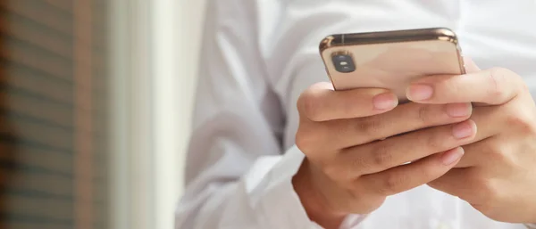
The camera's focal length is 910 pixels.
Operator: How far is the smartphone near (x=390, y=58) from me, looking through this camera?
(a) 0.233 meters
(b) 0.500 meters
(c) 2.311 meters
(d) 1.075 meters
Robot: b
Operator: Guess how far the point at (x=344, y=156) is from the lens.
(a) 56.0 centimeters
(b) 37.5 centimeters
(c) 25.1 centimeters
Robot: a
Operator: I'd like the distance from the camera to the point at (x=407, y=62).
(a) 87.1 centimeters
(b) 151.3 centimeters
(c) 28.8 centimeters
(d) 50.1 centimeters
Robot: d
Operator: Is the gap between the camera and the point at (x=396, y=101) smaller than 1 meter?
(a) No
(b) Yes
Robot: b
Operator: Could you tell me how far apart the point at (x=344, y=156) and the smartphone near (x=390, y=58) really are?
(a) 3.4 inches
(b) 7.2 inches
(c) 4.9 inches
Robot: a
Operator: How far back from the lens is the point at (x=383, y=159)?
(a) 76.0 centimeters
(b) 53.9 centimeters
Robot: b
